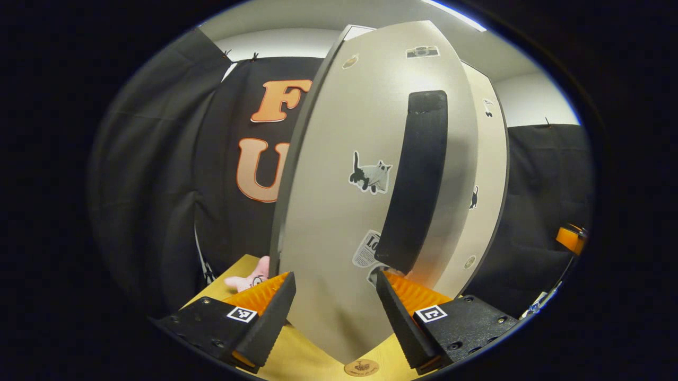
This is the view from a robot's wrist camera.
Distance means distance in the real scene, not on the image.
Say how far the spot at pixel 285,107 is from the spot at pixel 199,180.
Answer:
57.3 centimetres
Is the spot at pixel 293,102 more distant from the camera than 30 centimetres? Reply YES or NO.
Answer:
YES
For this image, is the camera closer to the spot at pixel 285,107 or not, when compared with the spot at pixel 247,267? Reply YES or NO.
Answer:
NO
